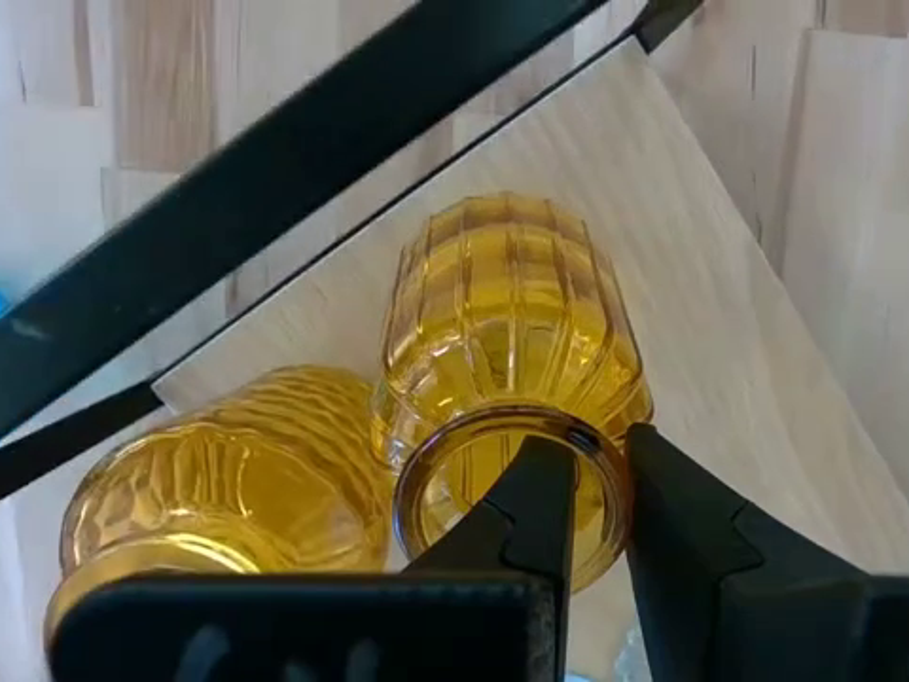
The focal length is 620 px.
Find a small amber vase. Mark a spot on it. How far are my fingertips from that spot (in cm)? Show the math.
Where the fingertips would meet: at (604, 453), depth: about 11.0 cm
Small amber vase: at (512, 357), depth: about 10.2 cm
Forward = object depth - fingertip depth = 10.2 - 11.0 = -0.8 cm
Right of the fingertips: about -1.6 cm
Down from the fingertips: about -1.7 cm
Distance = sqrt(forward^2 + right^2 + down^2) = sqrt((-0.8)^2 + (-1.6)^2 + (-1.7)^2) = 2.5 cm
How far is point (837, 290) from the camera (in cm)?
26.3
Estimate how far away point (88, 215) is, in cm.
23.3
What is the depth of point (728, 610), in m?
0.061
